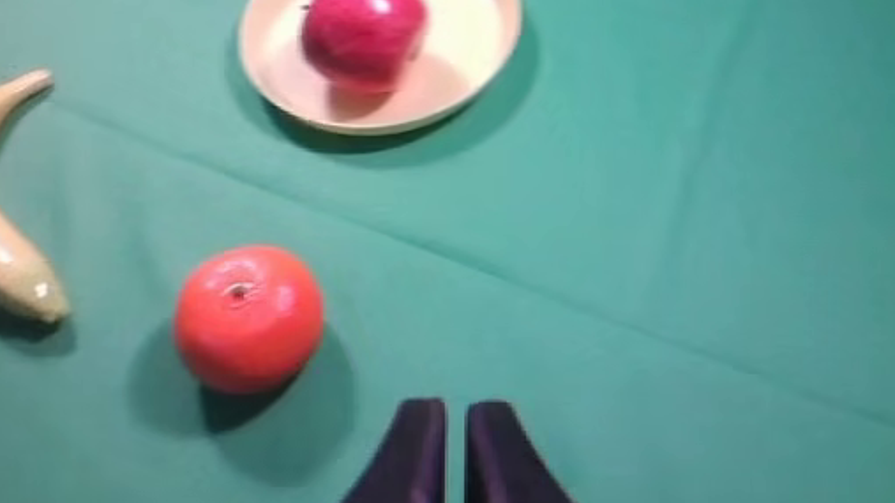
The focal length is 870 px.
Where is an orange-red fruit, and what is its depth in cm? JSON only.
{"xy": [248, 318], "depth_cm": 41.7}
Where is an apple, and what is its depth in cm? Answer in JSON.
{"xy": [364, 22], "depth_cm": 50.3}
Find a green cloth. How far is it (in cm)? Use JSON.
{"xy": [733, 200], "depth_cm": 50.7}
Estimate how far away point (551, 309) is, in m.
0.47
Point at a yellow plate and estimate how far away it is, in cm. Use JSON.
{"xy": [459, 57], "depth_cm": 57.7}
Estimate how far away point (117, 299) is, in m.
0.50
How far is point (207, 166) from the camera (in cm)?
54.4
